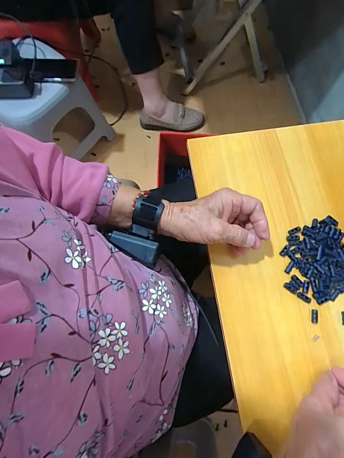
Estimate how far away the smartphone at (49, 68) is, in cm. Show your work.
Edges: (24, 66), (77, 67)
Actual size across the view: about 14.9 cm
Apparent size = sqrt((77 - 24)^2 + (67 - 66)^2) = 53 px
Focal length: about 240 px
Depth = focal length * actual size / apparent size = 240 * 14.9 / 53 = 67.5 cm
